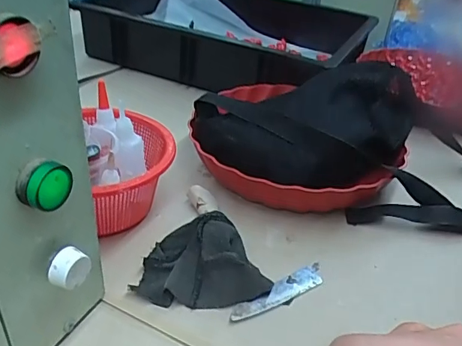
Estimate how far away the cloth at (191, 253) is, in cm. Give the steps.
Endpoints: (127, 286), (273, 285)
Real size ≈ 12.5 cm
Apparent size = √((273 − 127)² + (286 − 285)²) = 146 px
Focal length ≈ 470 px
Distance = focal length × real size ÷ apparent size = 470 × 12.5 ÷ 146 = 40.2 cm
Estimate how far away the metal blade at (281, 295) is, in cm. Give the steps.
Endpoints: (229, 320), (318, 271)
Real size ≈ 8.7 cm
Apparent size = √((318 − 229)² + (320 − 271)²) = 102 px
Distance = focal length × real size ÷ apparent size = 470 × 8.7 ÷ 102 = 40.1 cm
